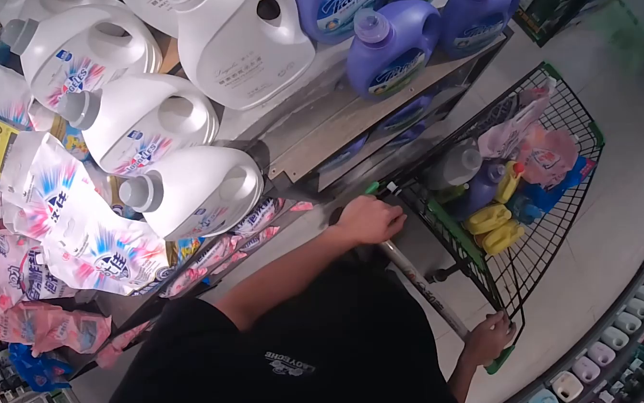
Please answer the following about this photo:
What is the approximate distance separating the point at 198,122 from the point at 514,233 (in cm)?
94.3

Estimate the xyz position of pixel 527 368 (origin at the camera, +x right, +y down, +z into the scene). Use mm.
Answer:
(1275, 983, 1264)

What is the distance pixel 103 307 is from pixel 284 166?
2.656 ft

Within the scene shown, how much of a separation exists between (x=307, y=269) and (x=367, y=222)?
0.455ft

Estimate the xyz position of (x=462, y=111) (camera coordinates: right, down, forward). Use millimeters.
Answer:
(724, -481, 1355)

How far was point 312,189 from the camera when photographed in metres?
1.032

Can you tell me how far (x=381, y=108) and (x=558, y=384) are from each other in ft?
6.177

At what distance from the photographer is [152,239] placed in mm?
540

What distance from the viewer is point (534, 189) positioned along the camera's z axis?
0.792m

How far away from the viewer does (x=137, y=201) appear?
0.379 metres

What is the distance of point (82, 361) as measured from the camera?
30.67 inches

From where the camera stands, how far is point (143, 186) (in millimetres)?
385

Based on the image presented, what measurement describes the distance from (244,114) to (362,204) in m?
0.315

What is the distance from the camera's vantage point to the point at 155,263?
22.47 inches

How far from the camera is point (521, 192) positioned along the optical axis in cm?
82.0

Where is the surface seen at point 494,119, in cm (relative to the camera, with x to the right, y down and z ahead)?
(55.5, -27.9, 81.3)

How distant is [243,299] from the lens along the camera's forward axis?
0.399 metres

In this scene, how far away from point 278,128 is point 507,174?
0.703 metres
